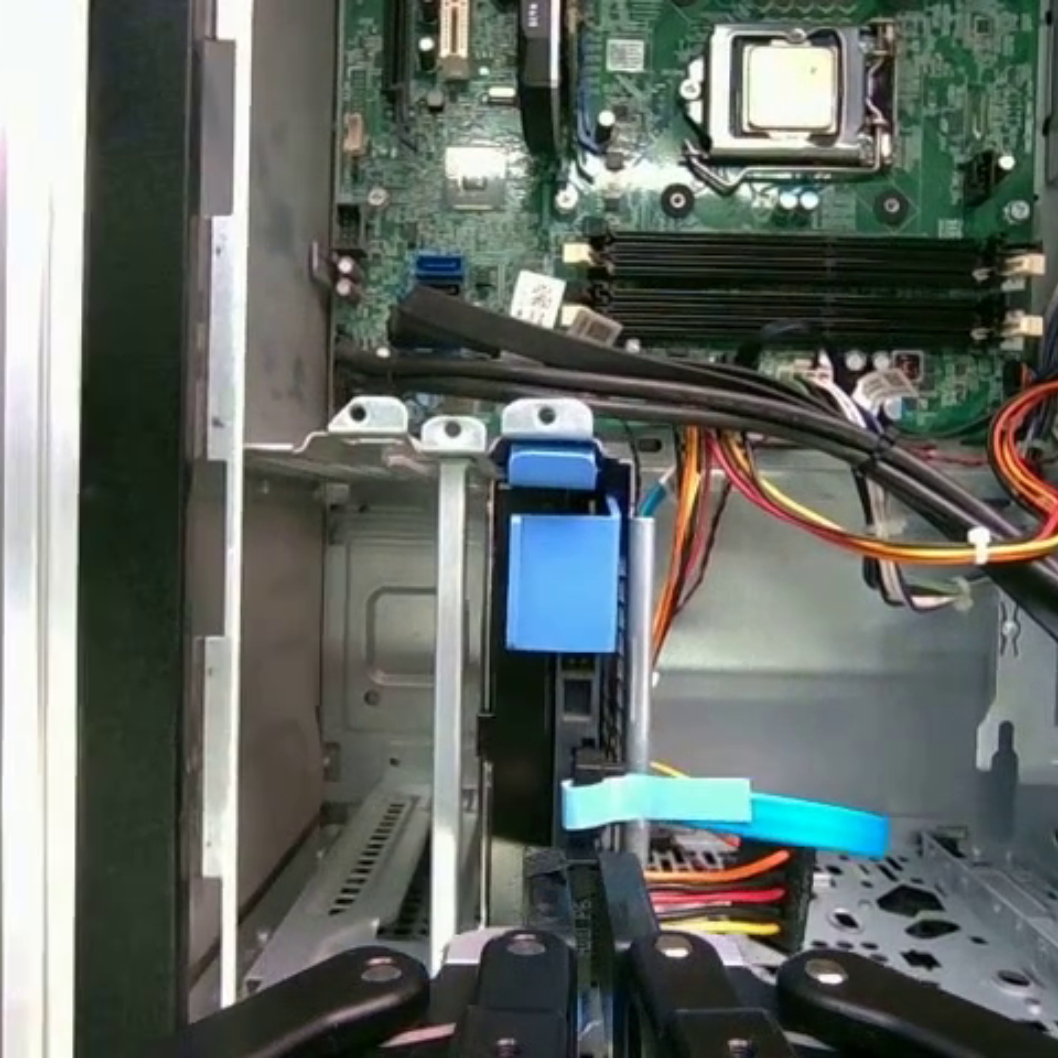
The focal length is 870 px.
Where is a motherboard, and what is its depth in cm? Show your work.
Location: (774, 186)
Edge pixels: (336, 209), (1035, 216)
Size in pixels = √((1035 - 336)² + (216 - 209)²) = 699 px
Actual size ≈ 24.3 cm
Depth = focal length · actual size / size in pixels = 870 · 24.3 / 699 = 30.2 cm
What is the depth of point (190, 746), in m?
0.155
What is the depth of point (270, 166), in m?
0.243
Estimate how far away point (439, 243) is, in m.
0.307
